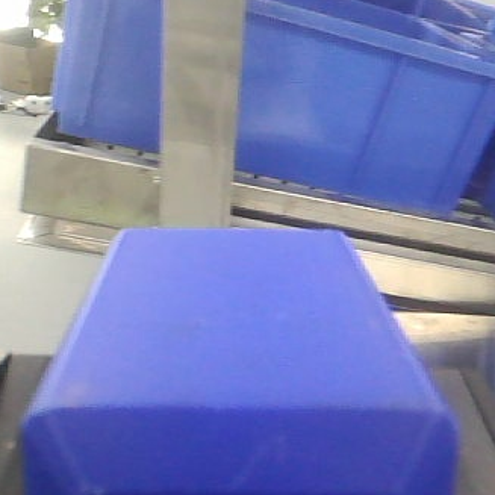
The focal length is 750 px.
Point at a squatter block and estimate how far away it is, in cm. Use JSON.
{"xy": [230, 376], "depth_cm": 8.0}
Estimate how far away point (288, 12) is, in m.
0.68
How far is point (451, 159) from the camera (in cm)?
78.6
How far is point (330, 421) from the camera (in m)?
0.07
